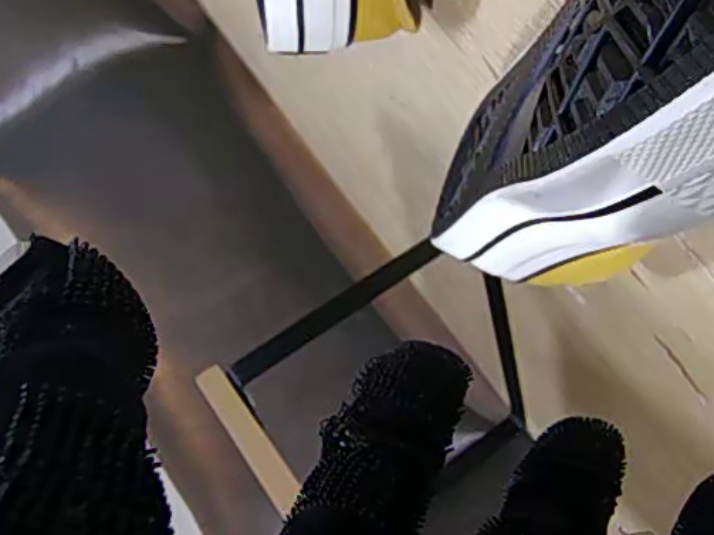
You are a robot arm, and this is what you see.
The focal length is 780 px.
Input: quick check: the surface at x=359, y=73 or the surface at x=491, y=149 closer to cam?
Output: surface at x=491, y=149
Input: How do the surface at x=61, y=339 and the surface at x=254, y=213 compare, which is closer to the camera?
Output: surface at x=61, y=339
Input: Between the surface at x=280, y=409 and the surface at x=68, y=322, what's closest to the camera?
Output: surface at x=68, y=322
Input: What's the spatial distance between the surface at x=359, y=73 and the surface at x=100, y=17 in centimeters? Round it. Number only.
Output: 31
